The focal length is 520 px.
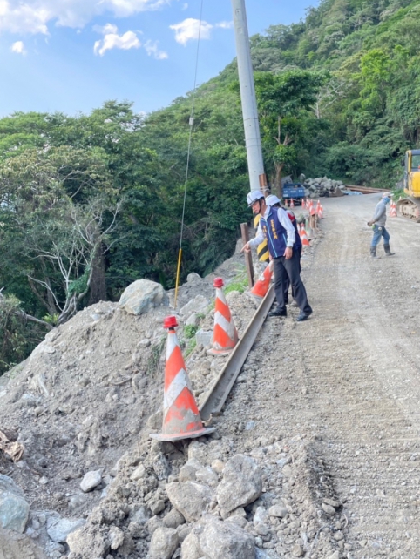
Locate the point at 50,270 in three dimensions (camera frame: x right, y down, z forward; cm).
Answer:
(-644, -37, 2114)

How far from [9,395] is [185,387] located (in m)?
6.15

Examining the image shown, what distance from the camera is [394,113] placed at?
49428 mm

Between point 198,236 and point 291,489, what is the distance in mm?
26345

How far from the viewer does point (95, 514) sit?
3.31 m

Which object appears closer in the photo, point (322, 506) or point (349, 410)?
point (322, 506)

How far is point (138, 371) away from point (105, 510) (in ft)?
14.0

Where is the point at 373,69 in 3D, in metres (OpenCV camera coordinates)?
(16.21, -20.89, 52.04)

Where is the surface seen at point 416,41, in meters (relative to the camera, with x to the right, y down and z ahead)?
(19.61, -22.59, 49.69)

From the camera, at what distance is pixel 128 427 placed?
251 inches

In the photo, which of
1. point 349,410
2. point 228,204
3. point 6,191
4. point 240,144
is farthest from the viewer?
point 240,144

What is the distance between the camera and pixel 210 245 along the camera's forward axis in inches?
1131

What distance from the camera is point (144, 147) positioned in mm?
26248

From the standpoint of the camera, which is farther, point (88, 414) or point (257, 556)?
point (88, 414)

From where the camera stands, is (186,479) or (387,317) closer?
(186,479)

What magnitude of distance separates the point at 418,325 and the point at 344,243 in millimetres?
8859

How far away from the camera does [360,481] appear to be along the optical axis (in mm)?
3486

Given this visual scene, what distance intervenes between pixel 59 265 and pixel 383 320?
1469 cm

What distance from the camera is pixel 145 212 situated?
1026 inches

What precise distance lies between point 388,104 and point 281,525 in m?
53.1

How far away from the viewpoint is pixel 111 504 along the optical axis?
345 cm

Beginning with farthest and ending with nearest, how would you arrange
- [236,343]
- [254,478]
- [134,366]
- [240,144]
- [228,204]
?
[240,144] → [228,204] → [134,366] → [236,343] → [254,478]

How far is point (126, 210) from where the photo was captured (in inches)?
962
